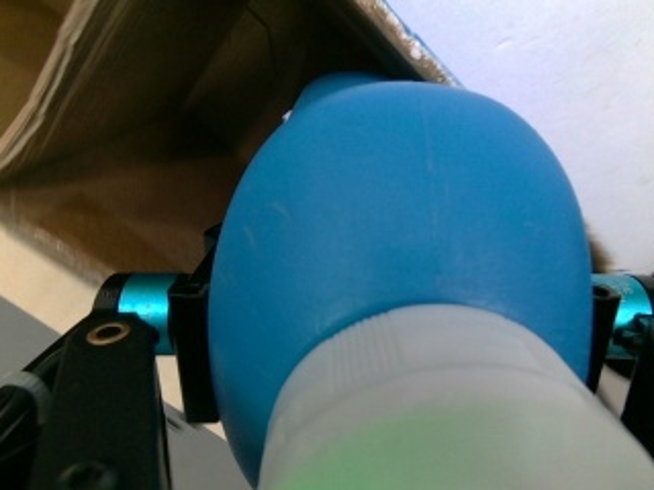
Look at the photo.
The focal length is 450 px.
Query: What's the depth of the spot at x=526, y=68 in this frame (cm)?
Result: Approx. 24.1 cm.
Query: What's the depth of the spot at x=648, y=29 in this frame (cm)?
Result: Approx. 23.1 cm.
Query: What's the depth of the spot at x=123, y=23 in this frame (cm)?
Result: Approx. 11.4 cm.
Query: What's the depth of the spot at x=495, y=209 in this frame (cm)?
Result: Approx. 8.0 cm.
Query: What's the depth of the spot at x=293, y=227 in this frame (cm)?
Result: Approx. 8.1 cm.
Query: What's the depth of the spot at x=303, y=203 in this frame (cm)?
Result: Approx. 8.1 cm.
